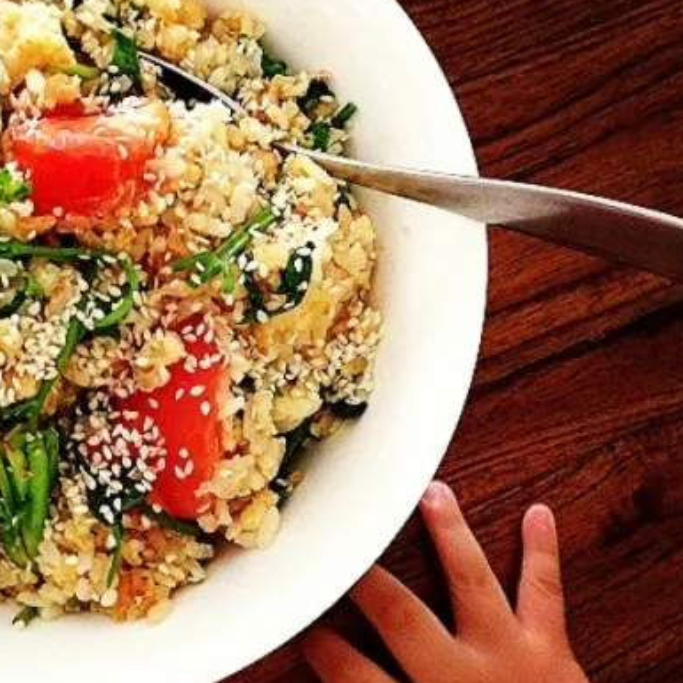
[request] which is nearer, the spot at (384, 355) or the spot at (570, 362)
[reply] The spot at (384, 355).
[request] From the camera, how far is the tomato wedge located at (185, 423)? No need to be exact. Write numbers in words.
[reply] Eighteen inches.
[request] How far from the camera would you say the fried rice is? No need to be exact. Write numbers in words.
[reply] Eighteen inches.
[request] Camera distance of the spot at (455, 181)? No need to be exact. Write numbers in words.
[reply] Eighteen inches.
[request] Can you tell how far the spot at (316, 41) is from the camera? No need to be exact. Write numbers in words.
[reply] Nineteen inches.
[request] Taking depth into account, what's the distance between the spot at (455, 181) and the tomato wedge located at (185, 423)? No need to be exact. Write numbers in words.
[reply] Three inches.
[request] Now find how far the fried rice located at (55, 290) is from the spot at (570, 362). No need to be exact. Write numbers in words.
[reply] Seven inches.
